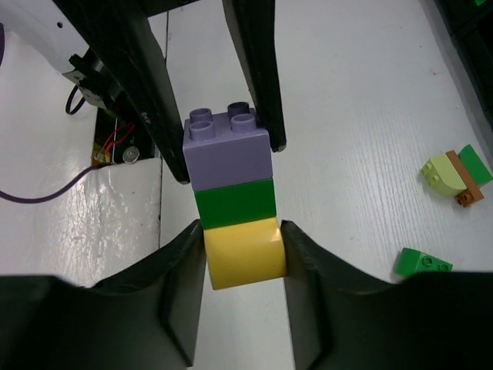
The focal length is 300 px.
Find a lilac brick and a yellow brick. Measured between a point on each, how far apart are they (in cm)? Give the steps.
Lilac brick: at (226, 152), depth ≈ 11.2 cm
Yellow brick: at (245, 252), depth ≈ 12.2 cm
Difference across the image ≈ 4.0 cm
Depth difference = 12.2 - 11.2 = 1.0 cm
Total distance = √(difference across the image² + depth difference²) = √(4.0² + 1.0²) = 4.1 cm
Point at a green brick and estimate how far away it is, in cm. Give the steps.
Location: (247, 202)
Edge pixels: (199, 211), (274, 197)
Size in the image = √((274 - 199)² + (211 - 197)²) = 76 px
True size ≈ 3.1 cm
Distance from the camera = focal length · true size / size in the image = 300 · 3.1 / 76 = 12.2 cm
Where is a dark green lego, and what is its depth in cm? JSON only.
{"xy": [413, 261], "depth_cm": 32.5}
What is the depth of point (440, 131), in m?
0.393
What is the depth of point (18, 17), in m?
0.324
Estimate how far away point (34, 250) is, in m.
0.478
